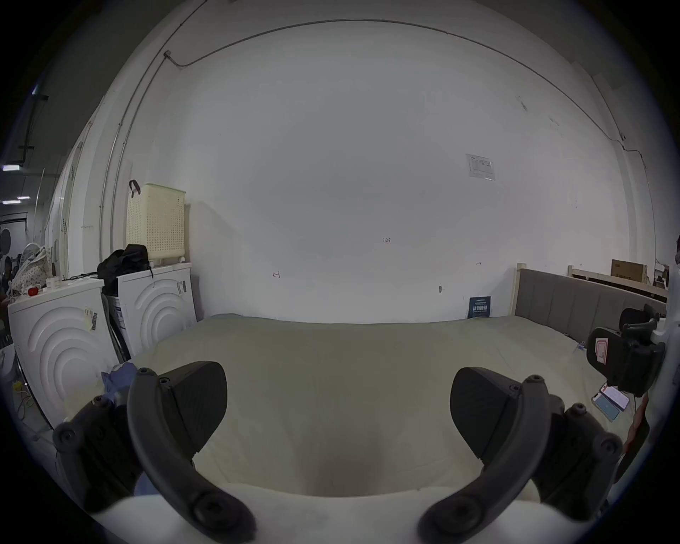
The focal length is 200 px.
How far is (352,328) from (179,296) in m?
1.06

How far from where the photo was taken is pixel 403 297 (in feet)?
3.71

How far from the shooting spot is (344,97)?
97.9 centimetres

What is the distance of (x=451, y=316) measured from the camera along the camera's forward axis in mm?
1126

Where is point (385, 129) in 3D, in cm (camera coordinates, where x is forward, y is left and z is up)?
(100.4, -27.1, 87.1)

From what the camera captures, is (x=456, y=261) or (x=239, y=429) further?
(x=456, y=261)

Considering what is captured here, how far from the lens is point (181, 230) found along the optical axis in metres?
1.07

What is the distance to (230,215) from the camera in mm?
1133

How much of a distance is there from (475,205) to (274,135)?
134.7 cm

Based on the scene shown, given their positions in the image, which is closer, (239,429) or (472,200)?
(239,429)

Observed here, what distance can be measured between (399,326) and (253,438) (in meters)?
0.88

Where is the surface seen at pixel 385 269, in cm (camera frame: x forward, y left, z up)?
(111.7, -25.6, 2.0)

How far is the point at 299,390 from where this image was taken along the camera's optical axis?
525 millimetres

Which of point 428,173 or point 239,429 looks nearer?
point 239,429

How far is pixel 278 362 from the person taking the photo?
67.3cm

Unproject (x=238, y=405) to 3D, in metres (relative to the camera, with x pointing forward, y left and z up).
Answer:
(0.425, 0.277, -0.361)

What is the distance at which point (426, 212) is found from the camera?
1063 mm

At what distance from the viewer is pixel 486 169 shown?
0.99m

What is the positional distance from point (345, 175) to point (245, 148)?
0.70m

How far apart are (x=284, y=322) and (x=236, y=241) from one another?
58.6 centimetres

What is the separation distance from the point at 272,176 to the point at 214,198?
1.487 feet
